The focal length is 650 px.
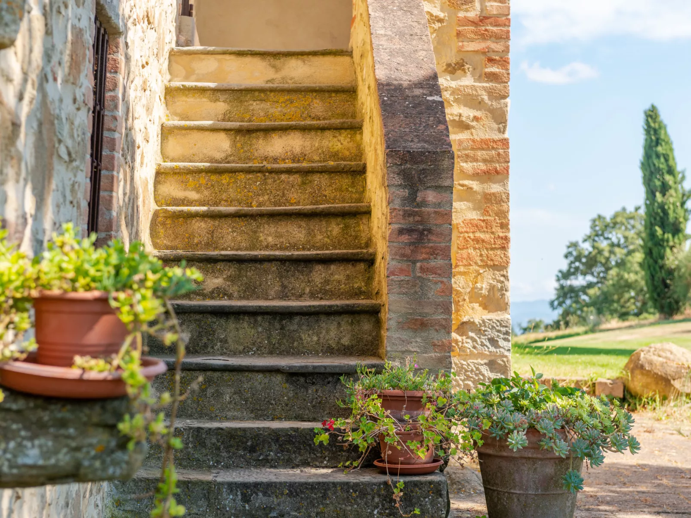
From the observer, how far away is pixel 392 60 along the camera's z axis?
3482 millimetres

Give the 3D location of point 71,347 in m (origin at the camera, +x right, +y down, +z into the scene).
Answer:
(-0.52, 0.17, 1.24)

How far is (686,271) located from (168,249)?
1753 centimetres

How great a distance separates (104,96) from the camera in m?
2.87

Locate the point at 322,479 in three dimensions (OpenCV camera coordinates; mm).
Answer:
(-90, 865, 2562)

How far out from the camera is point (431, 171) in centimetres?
291

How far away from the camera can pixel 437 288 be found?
290 centimetres

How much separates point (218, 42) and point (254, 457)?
5630 millimetres

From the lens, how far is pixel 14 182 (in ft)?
5.39

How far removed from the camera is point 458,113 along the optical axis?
4215mm

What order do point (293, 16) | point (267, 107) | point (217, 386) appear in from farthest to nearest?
point (293, 16) > point (267, 107) > point (217, 386)

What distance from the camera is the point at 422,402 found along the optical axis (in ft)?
8.60

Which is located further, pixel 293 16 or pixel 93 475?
pixel 293 16

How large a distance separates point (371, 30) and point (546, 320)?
63.6 ft

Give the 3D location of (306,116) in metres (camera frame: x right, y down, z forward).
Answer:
(-0.26, -0.95, 4.32)

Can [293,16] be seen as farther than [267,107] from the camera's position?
Yes

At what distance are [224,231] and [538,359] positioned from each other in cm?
539

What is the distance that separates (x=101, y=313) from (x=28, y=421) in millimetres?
235

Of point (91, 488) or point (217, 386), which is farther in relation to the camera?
point (217, 386)

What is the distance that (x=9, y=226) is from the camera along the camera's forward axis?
5.28 feet

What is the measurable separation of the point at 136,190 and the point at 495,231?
2.17 meters

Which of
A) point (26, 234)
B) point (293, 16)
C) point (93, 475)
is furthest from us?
point (293, 16)

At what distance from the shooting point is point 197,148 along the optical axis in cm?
408
